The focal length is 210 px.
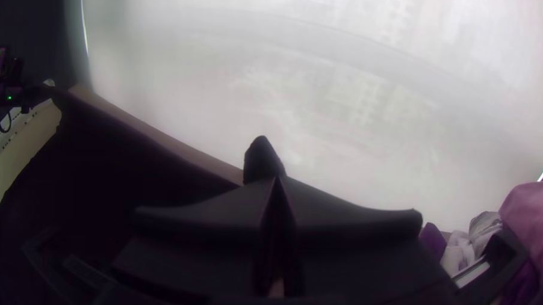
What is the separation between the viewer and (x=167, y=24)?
1.357 feet

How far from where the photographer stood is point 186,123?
542 millimetres

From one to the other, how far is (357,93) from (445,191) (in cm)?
29.4

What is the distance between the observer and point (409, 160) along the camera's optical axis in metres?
0.36

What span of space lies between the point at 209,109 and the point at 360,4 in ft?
1.33

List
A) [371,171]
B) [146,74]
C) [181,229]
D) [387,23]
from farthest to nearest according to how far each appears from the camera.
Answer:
[146,74], [371,171], [387,23], [181,229]

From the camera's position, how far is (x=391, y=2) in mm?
235

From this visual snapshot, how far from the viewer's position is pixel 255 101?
43.0cm

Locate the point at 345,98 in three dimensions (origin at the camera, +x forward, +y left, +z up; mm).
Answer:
(360, -139, 98)

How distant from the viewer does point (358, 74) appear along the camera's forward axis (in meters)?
0.33

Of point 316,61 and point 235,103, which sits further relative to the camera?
point 235,103

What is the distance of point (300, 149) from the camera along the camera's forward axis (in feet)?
1.40

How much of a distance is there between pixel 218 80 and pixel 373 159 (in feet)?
1.24

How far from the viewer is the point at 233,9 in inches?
13.50

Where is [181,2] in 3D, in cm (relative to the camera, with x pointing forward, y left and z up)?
(36.6, 22.5, 35.4)

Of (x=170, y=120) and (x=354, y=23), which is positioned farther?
(x=170, y=120)

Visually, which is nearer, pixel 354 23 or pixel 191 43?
pixel 354 23

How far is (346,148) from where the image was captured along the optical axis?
0.40 m

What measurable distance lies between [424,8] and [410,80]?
0.14m

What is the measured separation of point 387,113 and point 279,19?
0.892ft

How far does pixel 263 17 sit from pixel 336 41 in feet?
0.48

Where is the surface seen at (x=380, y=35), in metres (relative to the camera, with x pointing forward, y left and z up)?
(0.277, -0.189, 0.196)

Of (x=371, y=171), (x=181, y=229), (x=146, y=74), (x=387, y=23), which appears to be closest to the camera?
(x=181, y=229)
